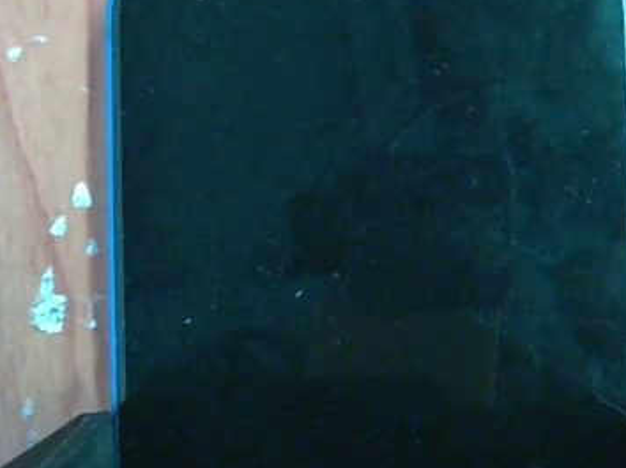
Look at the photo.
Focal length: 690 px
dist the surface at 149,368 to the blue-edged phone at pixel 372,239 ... 3.4 centimetres
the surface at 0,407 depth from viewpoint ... 10.5 centimetres
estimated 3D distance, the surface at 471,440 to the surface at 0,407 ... 6.7 centimetres
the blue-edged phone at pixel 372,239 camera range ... 9.2 centimetres
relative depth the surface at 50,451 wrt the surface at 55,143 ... -2.1 centimetres
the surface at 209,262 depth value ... 9.4 centimetres
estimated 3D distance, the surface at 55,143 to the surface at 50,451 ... 4.5 centimetres
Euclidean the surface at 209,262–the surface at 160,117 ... 2.1 centimetres
